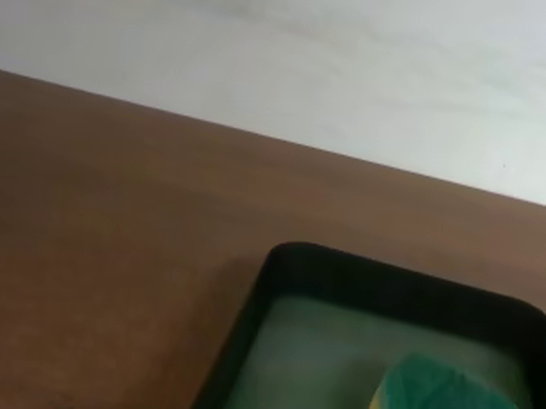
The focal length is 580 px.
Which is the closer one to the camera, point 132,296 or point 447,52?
point 132,296

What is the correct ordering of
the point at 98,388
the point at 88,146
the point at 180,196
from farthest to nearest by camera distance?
the point at 88,146 → the point at 180,196 → the point at 98,388

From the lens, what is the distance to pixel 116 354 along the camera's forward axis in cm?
32.6

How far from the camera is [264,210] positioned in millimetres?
491

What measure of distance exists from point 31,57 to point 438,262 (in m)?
0.47

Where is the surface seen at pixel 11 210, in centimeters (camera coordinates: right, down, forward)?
(-17.7, 0.5, 43.5)

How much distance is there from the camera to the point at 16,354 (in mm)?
318

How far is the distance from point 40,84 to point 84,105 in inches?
2.58

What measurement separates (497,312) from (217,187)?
260mm

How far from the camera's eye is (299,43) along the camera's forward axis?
23.03 inches

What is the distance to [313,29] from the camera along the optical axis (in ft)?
1.89

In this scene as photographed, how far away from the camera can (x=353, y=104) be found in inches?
23.61

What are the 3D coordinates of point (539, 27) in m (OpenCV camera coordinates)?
(0.256, -0.171, 0.527)

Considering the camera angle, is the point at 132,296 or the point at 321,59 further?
the point at 321,59

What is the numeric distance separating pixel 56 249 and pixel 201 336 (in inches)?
4.79

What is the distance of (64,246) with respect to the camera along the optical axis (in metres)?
0.41

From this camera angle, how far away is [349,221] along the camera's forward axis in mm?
500

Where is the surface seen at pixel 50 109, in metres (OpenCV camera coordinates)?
(-0.207, -0.090, 0.598)

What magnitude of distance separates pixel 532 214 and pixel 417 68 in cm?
19.5

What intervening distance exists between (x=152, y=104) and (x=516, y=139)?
1.271 ft

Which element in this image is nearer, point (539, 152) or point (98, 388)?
point (98, 388)

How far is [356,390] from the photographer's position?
318 millimetres

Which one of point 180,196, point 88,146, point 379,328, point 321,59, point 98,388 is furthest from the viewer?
point 321,59
